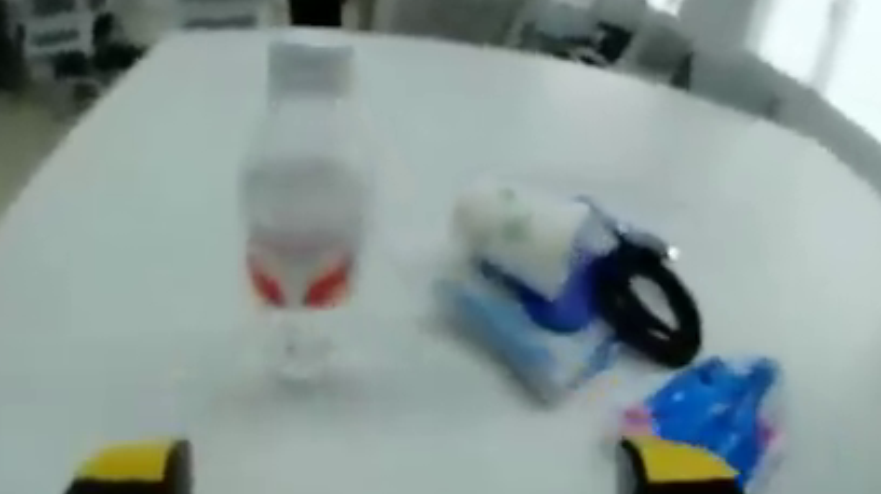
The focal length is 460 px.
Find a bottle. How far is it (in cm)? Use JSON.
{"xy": [305, 180], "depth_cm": 17.3}
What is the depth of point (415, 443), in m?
0.23
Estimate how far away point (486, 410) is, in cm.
25.1
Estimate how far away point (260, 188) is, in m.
0.17
